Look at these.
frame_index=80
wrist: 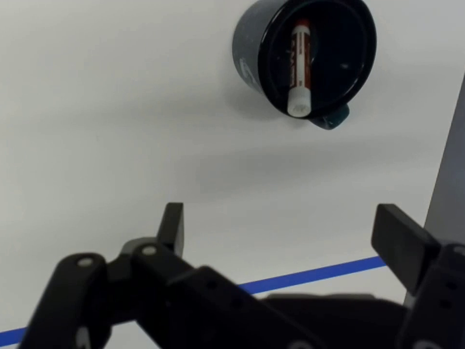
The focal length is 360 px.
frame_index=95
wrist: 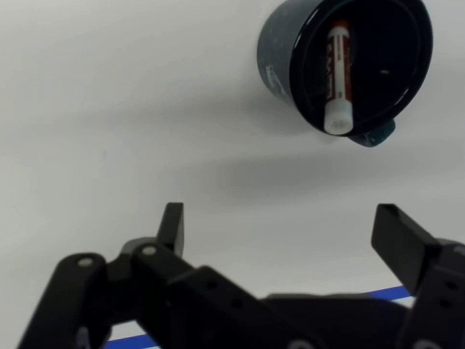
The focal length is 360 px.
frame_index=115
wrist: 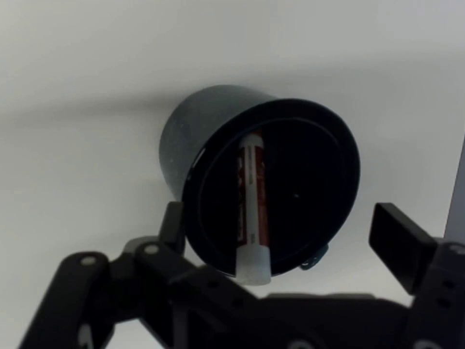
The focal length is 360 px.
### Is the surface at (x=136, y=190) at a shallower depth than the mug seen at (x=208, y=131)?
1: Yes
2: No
2

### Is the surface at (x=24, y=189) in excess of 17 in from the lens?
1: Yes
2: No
2

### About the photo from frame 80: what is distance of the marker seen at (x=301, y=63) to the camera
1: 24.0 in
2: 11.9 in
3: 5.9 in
2

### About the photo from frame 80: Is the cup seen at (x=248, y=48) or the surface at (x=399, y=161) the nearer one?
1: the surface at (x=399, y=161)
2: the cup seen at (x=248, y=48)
2

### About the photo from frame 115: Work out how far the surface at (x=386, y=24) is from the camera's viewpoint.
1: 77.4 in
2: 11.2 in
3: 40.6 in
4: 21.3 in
2

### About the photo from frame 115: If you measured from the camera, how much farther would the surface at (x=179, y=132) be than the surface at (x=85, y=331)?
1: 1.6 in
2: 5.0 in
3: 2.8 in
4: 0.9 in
2

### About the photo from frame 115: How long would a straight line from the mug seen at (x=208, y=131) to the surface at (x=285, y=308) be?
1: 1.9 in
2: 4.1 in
2

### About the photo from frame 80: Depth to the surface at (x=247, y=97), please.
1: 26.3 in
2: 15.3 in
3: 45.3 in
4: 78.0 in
2

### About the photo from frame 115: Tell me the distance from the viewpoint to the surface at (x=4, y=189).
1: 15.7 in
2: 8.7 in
2

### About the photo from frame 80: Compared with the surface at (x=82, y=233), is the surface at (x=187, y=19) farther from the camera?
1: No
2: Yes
1

